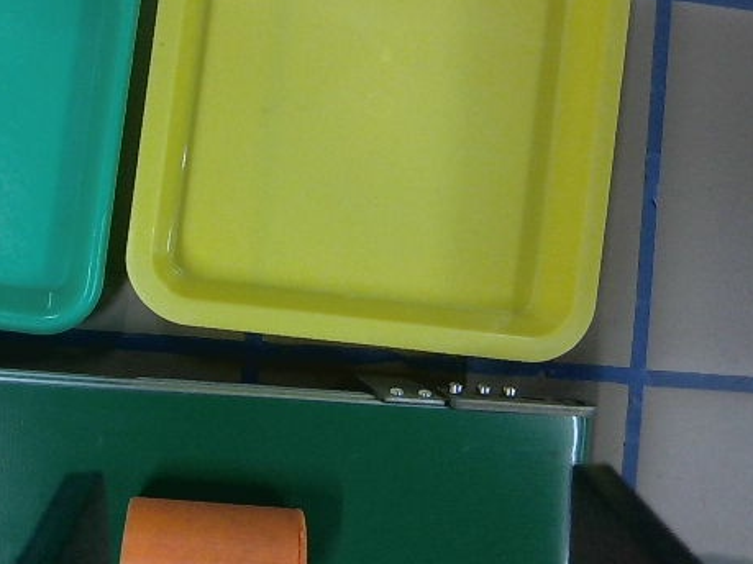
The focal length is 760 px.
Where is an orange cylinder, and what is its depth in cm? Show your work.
Position in the image: (191, 553)
Edge pixels: (122, 550), (305, 550)
Size in the image = 305 − 122 = 183 px
Physical size ≈ 8.3 cm
Depth = focal length × physical size / size in the image = 760 × 8.3 / 183 = 34.5 cm
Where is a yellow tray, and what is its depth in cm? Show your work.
Position in the image: (383, 107)
Edge pixels: (154, 42), (617, 93)
Size in the image = √((617 − 154)² + (93 − 42)²) = 466 px
Physical size ≈ 26.1 cm
Depth = focal length × physical size / size in the image = 760 × 26.1 / 466 = 42.6 cm
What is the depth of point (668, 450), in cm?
46.6
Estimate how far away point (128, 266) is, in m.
0.401
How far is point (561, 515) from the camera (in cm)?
38.7
